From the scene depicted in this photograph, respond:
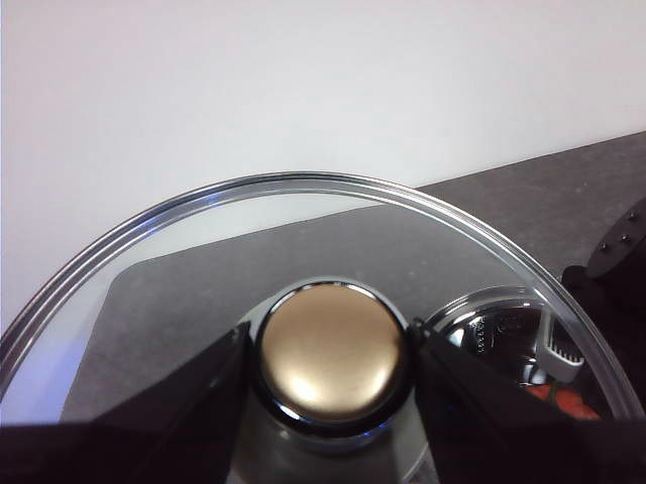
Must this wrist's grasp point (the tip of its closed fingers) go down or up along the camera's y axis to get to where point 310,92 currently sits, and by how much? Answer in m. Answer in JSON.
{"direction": "up", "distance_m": 0.264}

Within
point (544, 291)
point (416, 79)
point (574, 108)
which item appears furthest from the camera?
point (574, 108)

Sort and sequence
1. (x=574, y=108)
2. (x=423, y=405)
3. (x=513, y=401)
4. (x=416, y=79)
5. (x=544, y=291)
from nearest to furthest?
(x=513, y=401)
(x=423, y=405)
(x=544, y=291)
(x=416, y=79)
(x=574, y=108)

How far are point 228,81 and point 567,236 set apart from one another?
56.8cm

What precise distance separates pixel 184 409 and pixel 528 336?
15.80 inches

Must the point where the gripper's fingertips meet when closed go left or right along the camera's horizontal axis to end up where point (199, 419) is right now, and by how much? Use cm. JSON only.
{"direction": "left", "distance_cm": 2.5}

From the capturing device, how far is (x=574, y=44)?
73.9cm

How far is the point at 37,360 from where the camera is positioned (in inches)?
31.45

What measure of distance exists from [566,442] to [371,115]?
742 mm

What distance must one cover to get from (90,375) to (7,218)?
1.046 feet

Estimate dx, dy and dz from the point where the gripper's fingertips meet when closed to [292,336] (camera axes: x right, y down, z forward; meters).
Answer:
(-0.009, -0.004, -0.021)

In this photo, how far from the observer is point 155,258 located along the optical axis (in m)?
0.881

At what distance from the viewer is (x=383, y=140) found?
0.787 m

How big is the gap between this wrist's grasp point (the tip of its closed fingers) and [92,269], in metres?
0.090

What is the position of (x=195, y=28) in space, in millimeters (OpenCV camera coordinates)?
(-190, -302, 648)

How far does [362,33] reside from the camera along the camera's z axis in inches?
26.95

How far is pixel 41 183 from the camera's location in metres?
0.742

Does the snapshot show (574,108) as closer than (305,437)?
No

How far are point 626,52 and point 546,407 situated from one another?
0.883m

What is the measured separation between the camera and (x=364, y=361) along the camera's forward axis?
0.355 feet

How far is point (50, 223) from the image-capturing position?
78.5cm

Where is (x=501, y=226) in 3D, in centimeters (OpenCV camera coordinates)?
(28.1, -2.7, 75.6)

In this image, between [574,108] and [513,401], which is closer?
[513,401]

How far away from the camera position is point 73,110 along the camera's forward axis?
686 millimetres

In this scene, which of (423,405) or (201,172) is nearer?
(423,405)

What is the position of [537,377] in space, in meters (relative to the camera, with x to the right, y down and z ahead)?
(0.174, 0.114, 0.387)

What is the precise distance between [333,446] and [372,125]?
28.03 inches
